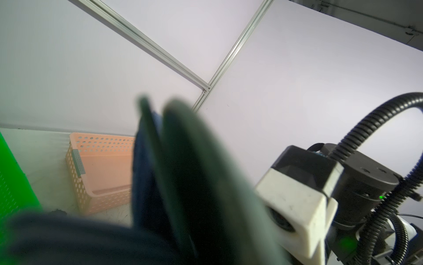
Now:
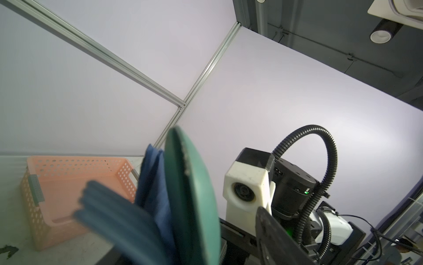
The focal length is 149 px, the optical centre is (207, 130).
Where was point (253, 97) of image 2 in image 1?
[285, 79]
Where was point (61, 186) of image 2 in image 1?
[98, 162]
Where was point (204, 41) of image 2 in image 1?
[233, 16]
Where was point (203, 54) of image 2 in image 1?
[231, 32]
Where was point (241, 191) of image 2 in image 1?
moved
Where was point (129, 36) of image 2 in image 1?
[157, 12]
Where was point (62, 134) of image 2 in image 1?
[97, 113]
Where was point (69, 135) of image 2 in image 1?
[103, 115]
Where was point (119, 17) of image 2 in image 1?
out of view
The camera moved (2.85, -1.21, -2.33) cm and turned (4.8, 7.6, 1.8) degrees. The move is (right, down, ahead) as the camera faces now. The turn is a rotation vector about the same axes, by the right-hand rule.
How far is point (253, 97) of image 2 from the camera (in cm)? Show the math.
Same point in image 1: (285, 79)
Lens distortion: small
Corrected for the turn = (285, 79) rotated by (-4.8, -7.6, -1.8) degrees = (259, 93)
Shift in x = 259 - 253 = 6 px, too small to triangulate
Depth: about 79.8 cm
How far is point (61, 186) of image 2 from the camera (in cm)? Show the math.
Same point in image 1: (98, 162)
Lens distortion: small
Corrected for the turn = (98, 162) rotated by (-4.8, -7.6, -1.8) degrees = (62, 184)
Shift in y = 184 - 186 = -2 px, too small to triangulate
Depth: about 45.5 cm
